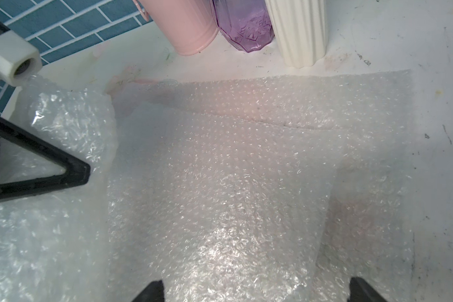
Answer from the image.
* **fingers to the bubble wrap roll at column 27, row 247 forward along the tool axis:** 0.046 m
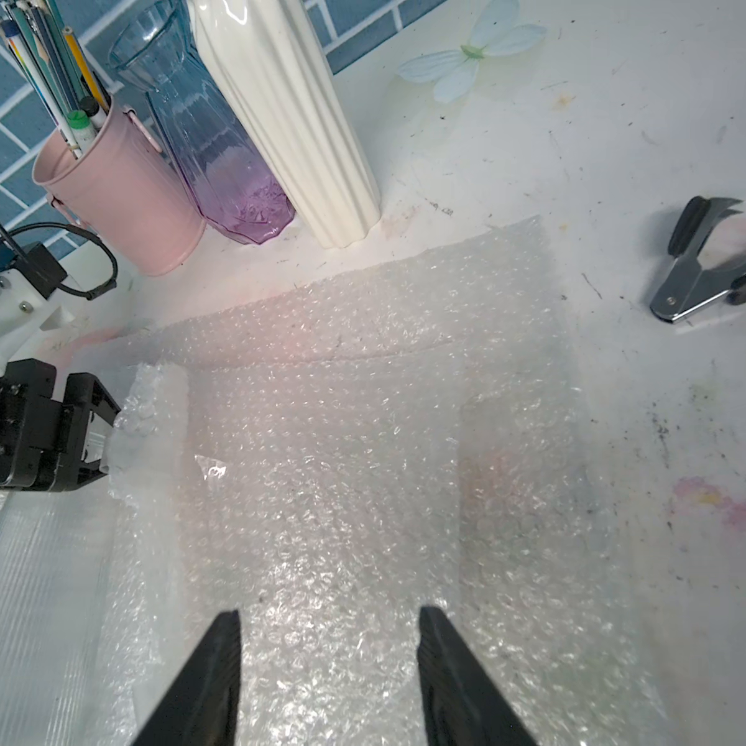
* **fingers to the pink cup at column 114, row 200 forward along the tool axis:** 0.316 m
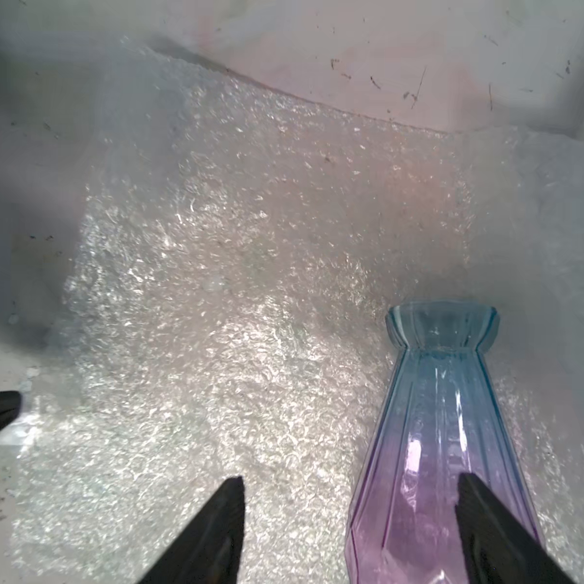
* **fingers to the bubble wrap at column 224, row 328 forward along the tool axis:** 0.123 m
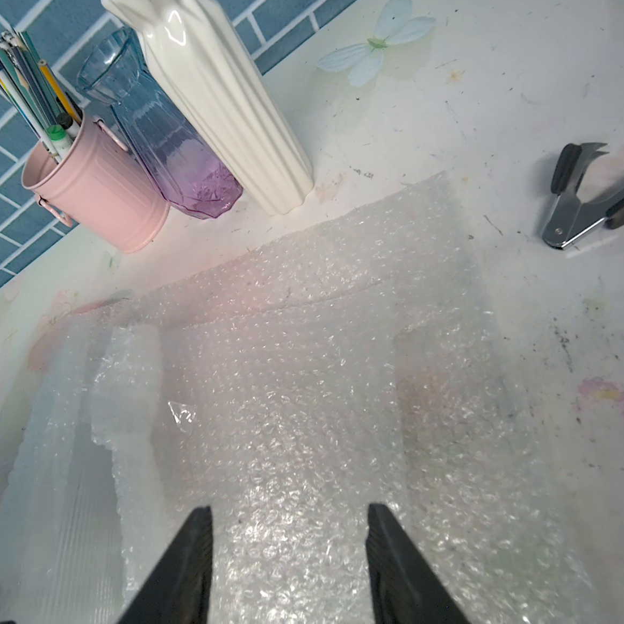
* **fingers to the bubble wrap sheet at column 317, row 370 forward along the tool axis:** 0.150 m
